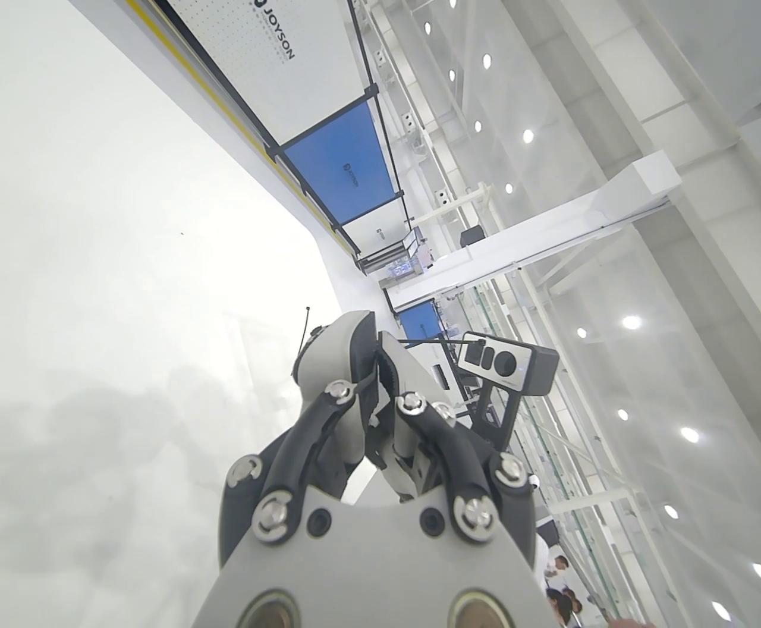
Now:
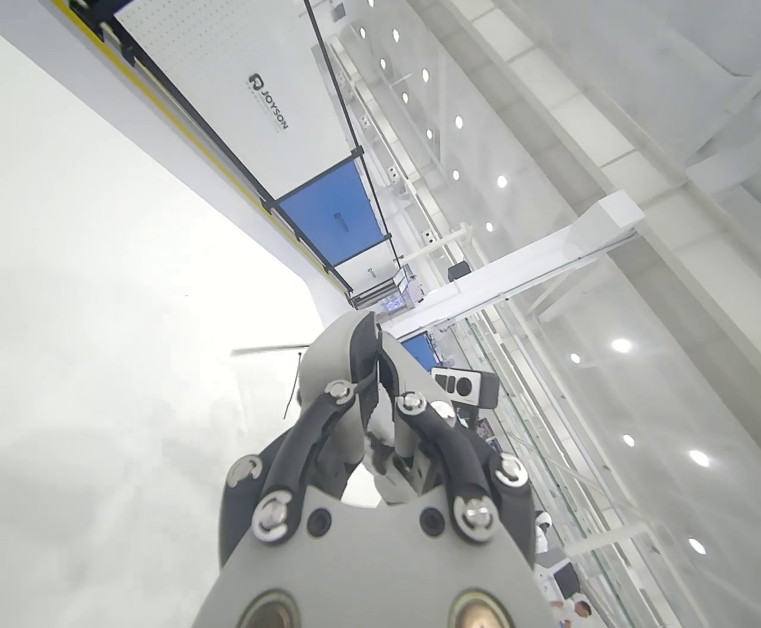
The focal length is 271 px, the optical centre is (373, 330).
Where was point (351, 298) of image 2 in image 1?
[358, 261]
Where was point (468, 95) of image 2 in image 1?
[500, 31]
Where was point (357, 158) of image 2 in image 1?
[370, 99]
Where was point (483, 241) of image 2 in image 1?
[500, 204]
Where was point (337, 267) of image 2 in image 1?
[345, 226]
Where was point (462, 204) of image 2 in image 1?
[481, 161]
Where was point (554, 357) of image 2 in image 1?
[561, 331]
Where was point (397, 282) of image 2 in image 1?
[406, 245]
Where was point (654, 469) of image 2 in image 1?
[645, 444]
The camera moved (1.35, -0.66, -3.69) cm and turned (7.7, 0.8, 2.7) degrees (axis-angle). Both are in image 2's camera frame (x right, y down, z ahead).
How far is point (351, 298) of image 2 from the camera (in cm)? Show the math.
In image 1: (358, 261)
Lens distortion: small
Without the rotation = (358, 261) rotated by (-7.7, -0.8, -2.7) degrees = (352, 300)
Disparity in y = 300 - 298 = 2 px, too small to triangulate
Estimated depth ~ 421.1 cm
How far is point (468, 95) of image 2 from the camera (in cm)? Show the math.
In image 1: (500, 31)
Lens distortion: too large to triangulate
Estimated depth ~ 368.8 cm
